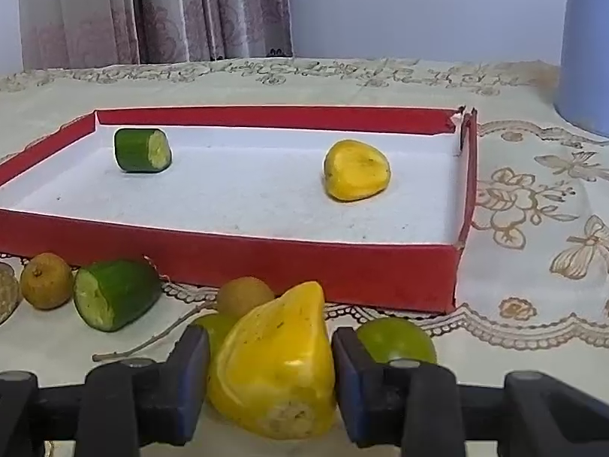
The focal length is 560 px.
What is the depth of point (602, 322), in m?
0.219
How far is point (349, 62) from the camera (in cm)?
68.7
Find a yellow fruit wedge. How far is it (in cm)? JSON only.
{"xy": [275, 365], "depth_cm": 12.1}
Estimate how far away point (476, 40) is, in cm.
117.6
